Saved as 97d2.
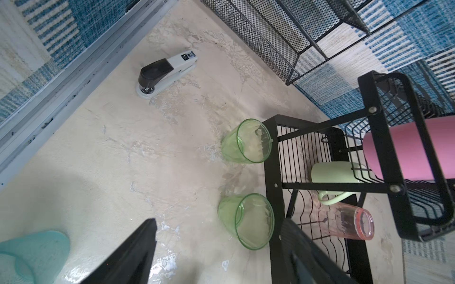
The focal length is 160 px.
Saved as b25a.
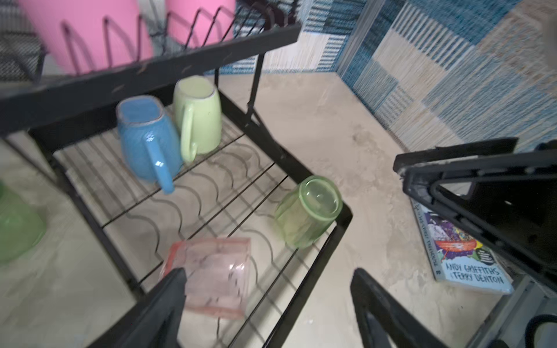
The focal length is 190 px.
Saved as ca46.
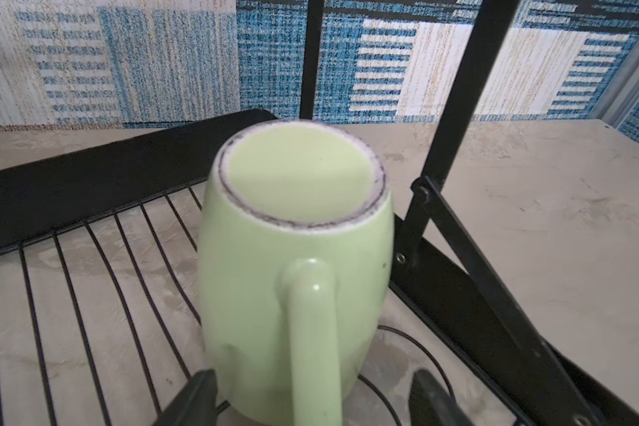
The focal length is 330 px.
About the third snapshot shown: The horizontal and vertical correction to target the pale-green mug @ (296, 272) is 0cm left and 3cm up.
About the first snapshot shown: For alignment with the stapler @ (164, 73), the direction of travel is left.
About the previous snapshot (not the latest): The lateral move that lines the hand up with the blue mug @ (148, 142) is 15cm left.
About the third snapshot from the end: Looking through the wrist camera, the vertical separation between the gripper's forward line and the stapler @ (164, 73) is 5cm up.
